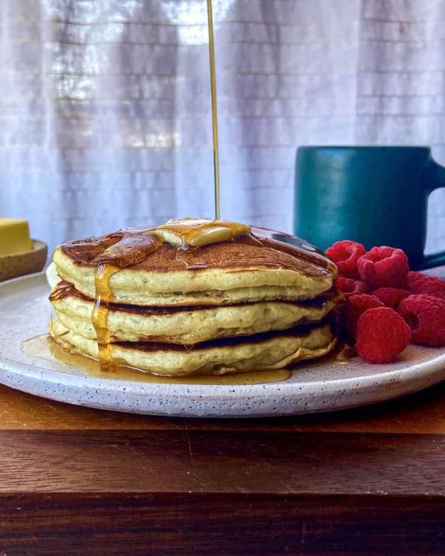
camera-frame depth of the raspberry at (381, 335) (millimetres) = 371
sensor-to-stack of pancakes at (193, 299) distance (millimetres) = 364
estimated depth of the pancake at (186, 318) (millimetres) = 362
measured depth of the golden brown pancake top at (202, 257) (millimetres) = 377
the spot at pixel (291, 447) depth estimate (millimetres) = 329
